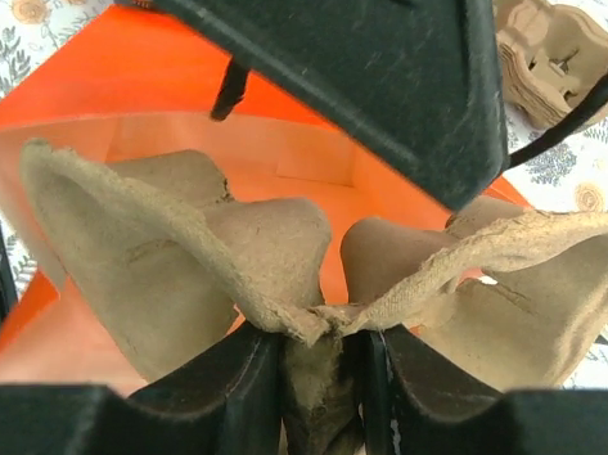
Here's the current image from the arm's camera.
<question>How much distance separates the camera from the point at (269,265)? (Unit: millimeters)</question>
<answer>120</answer>
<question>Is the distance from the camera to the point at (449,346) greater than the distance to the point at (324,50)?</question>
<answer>yep</answer>
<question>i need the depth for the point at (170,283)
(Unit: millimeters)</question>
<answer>138</answer>
